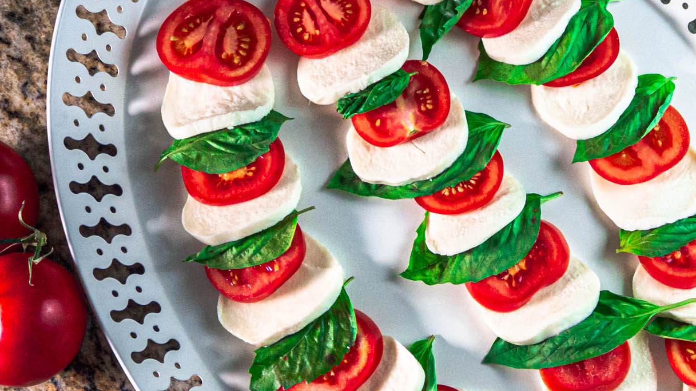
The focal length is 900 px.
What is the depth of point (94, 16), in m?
0.409
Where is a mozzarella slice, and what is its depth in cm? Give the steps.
Position in the image: (286, 300)
Edge pixels: (234, 335), (341, 264)
Span in the image = √((341 - 234)² + (335 - 264)²) = 128 px
True span ≈ 5.8 cm
Distance from the camera = focal length × true span / span in the image = 900 × 5.8 / 128 = 40.8 cm
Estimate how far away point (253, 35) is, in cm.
40.8
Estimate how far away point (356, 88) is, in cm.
41.2
